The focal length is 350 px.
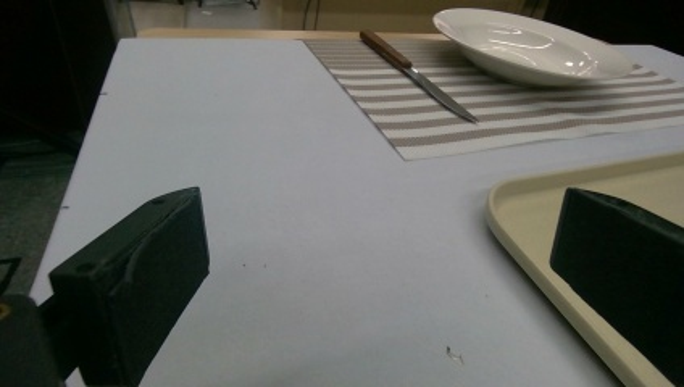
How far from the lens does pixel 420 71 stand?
0.367 m

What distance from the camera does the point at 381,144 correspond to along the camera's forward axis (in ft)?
0.823

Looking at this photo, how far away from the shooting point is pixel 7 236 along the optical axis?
0.950 meters

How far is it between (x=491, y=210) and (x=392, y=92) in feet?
0.555

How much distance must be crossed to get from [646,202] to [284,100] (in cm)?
26.7

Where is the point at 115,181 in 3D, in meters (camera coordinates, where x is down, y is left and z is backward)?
(-0.007, 0.126, -0.194)

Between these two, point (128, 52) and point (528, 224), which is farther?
point (128, 52)

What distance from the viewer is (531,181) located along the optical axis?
0.216 metres

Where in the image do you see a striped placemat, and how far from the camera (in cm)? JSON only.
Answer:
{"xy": [517, 104], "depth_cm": 33.7}

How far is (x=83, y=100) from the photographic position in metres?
1.235

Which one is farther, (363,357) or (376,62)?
(376,62)

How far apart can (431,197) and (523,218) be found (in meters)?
0.054

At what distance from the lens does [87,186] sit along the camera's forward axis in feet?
0.619

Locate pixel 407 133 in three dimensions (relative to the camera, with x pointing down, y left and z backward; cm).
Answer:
(-4.6, -4.9, -26.6)

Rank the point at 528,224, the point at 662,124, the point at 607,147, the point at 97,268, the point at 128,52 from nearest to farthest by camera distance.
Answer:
1. the point at 97,268
2. the point at 528,224
3. the point at 607,147
4. the point at 128,52
5. the point at 662,124

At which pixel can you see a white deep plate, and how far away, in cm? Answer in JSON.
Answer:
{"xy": [531, 45], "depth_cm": 44.4}

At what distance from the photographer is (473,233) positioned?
19.4 centimetres

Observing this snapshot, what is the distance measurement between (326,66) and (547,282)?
27.1cm

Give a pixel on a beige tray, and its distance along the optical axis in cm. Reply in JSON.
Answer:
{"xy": [523, 213], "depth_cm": 20.7}

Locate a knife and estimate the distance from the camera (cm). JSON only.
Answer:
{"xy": [415, 74], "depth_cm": 34.8}

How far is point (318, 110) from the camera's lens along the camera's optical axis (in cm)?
27.6
